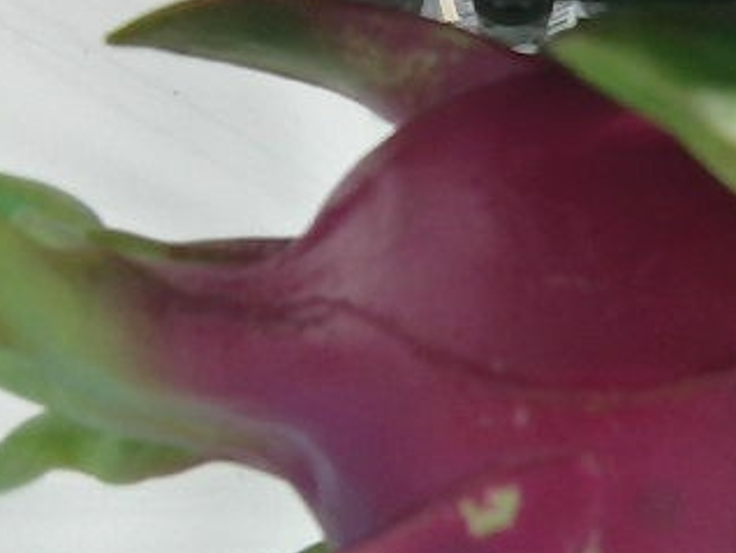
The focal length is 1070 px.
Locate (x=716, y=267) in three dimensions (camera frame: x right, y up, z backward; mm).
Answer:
(37, 1, -110)

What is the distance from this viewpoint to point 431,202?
11.9 centimetres

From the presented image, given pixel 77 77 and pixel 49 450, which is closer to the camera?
pixel 49 450

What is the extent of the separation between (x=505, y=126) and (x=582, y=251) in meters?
0.02

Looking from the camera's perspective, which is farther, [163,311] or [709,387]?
[163,311]

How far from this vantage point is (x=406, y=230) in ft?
0.40

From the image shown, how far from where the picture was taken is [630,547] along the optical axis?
0.11 meters

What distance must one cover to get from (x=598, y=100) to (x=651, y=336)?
0.03 metres

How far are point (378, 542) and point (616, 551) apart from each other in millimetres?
27

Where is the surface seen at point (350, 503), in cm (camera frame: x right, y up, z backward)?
(-0.2, -2.7, -12.7)

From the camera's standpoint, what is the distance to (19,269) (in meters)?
0.14

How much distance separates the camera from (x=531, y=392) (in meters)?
0.11

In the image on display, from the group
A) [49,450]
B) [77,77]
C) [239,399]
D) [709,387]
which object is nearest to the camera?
[709,387]

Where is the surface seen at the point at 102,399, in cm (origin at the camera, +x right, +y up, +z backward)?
(-3.4, -1.6, -14.7)

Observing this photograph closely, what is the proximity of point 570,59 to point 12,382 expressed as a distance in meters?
0.09

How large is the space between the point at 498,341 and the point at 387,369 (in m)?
0.01

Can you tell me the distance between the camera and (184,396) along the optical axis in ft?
0.44

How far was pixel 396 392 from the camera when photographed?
0.12 metres

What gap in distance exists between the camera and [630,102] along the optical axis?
102 mm

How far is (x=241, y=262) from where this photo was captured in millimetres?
141

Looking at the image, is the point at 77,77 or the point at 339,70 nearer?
the point at 339,70

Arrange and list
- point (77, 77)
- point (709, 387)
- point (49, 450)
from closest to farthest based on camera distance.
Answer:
1. point (709, 387)
2. point (49, 450)
3. point (77, 77)
